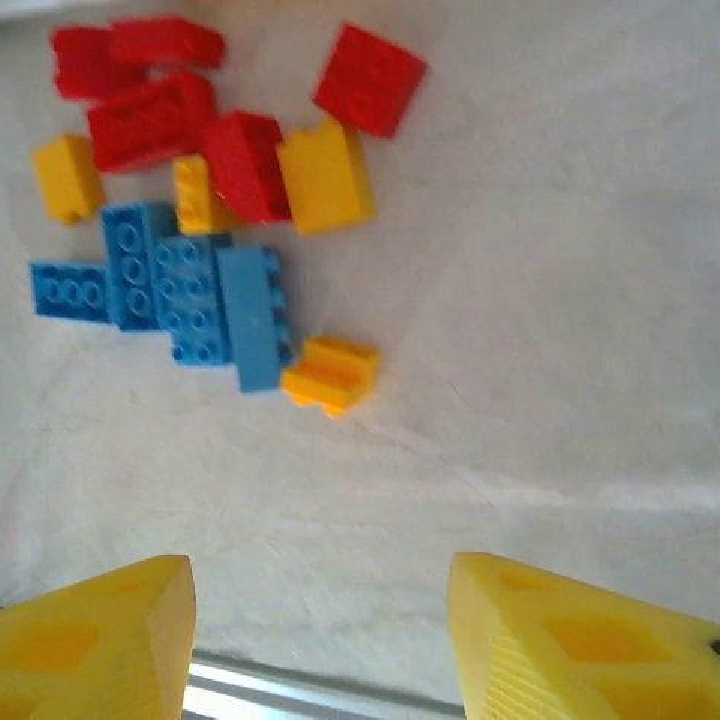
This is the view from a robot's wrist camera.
<question>Which side should the gripper move toward to decrease its distance from the red block at column 371, row 75?</question>
<answer>right</answer>
<question>The blue brick at column 251, row 278 is where the red block at column 371, row 75 has to end up. Which way does it move, left or right?</question>
<answer>left</answer>
<question>quick one: in the image, would the red block at column 371, row 75 go down or up to get to the blue brick at column 251, row 278?</question>
<answer>down</answer>
<question>how far and which way, in camera directions (left/right, up/down, forward/back), is the small yellow lego at column 321, row 161 from the blue brick at column 251, row 278? Roughly is fine.</question>
<answer>0.03 metres to the right, then 0.05 metres up, then 0.01 metres back</answer>
